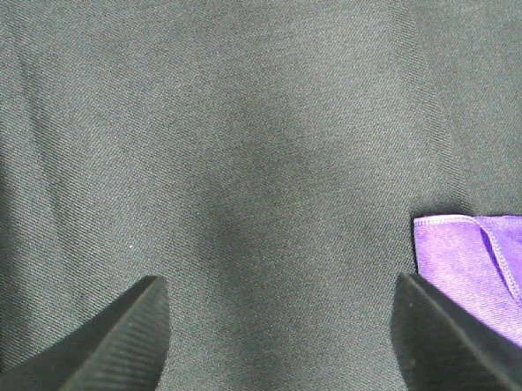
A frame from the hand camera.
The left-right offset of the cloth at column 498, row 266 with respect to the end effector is 151 mm right.
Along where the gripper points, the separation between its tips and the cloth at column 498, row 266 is 158 mm.
